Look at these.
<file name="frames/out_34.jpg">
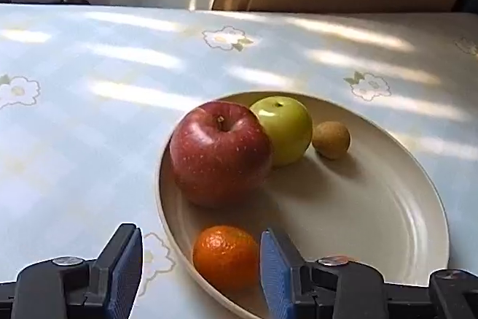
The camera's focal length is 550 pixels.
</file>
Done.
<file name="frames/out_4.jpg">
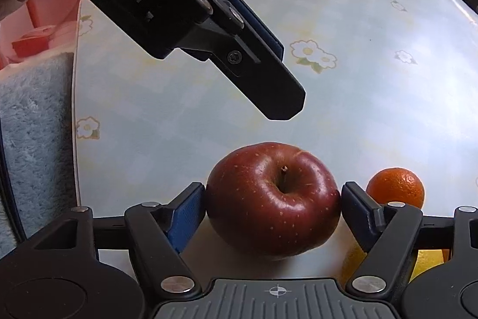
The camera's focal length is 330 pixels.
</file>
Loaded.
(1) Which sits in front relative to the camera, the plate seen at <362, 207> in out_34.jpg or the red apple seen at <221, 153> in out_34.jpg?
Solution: The red apple.
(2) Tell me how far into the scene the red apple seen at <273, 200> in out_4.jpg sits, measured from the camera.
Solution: Roughly 12.1 cm.
